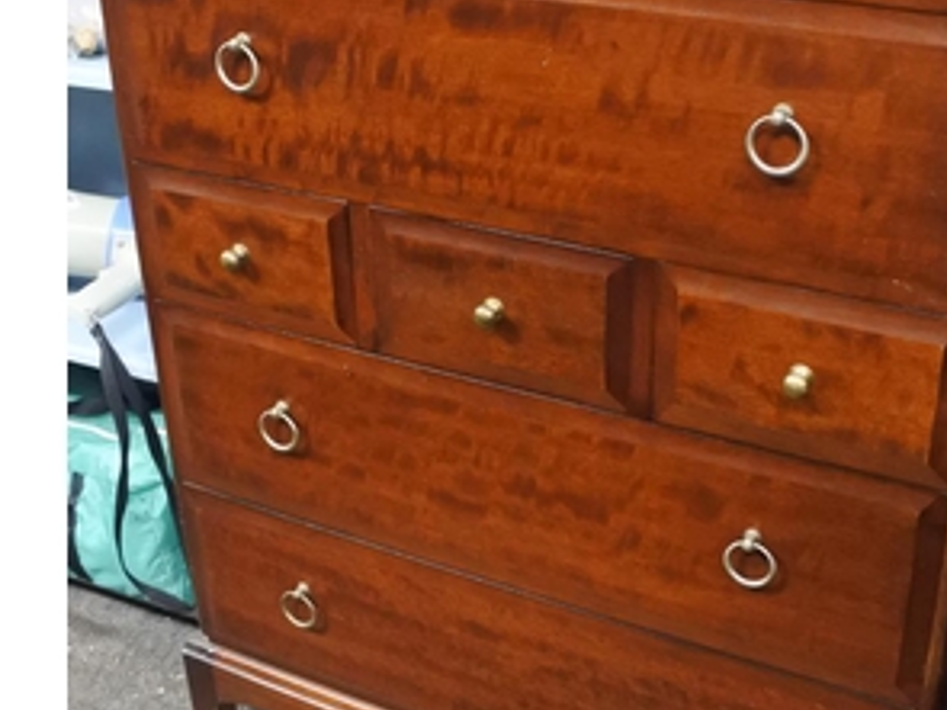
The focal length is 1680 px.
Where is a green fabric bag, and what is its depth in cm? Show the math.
Position in the image: (123, 489)
Edges: (94, 329), (146, 602)
Span in the image = √((146 - 94)² + (602 - 329)²) = 278 px
Actual span ≈ 34.3 cm
Distance = focal length · actual span / span in the image = 1680 · 34.3 / 278 = 207.3 cm
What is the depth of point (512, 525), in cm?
157.9
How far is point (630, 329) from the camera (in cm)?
143.7
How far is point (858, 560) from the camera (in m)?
1.426
